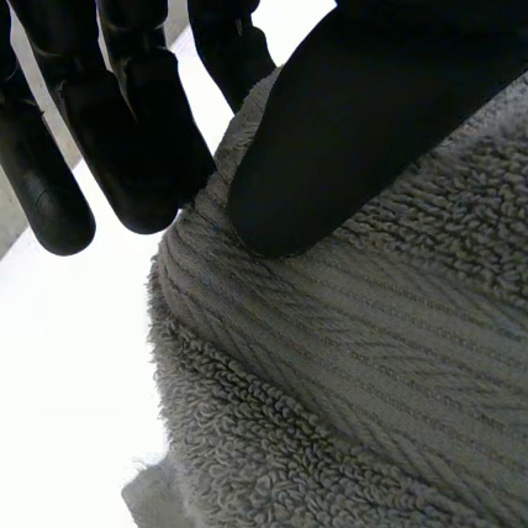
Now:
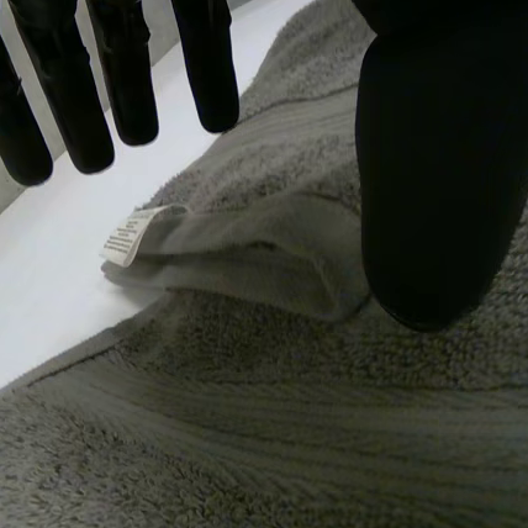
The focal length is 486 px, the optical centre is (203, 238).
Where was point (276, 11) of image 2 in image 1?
out of view
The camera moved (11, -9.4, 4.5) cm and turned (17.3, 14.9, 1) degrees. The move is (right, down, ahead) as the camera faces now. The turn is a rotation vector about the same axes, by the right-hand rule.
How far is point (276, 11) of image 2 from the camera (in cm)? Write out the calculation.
Same point in image 1: out of view, so can't triangulate
Depth by eye ≈ 60.2 cm
